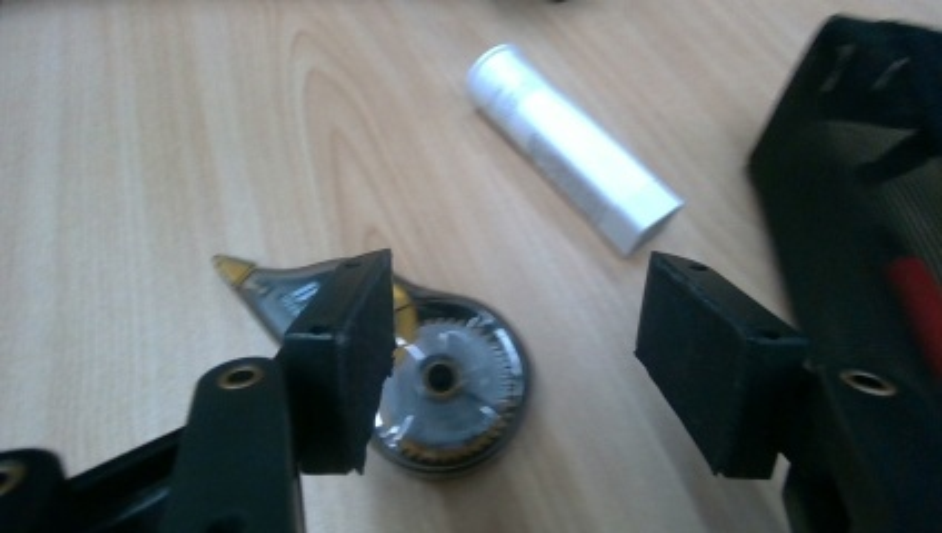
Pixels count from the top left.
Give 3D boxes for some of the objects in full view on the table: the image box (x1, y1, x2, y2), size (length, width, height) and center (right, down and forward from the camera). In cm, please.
white cylindrical tube: [467, 44, 682, 255]; [8.8, 2.2, 2.5]; [3.2, -4.1, 17.2] cm

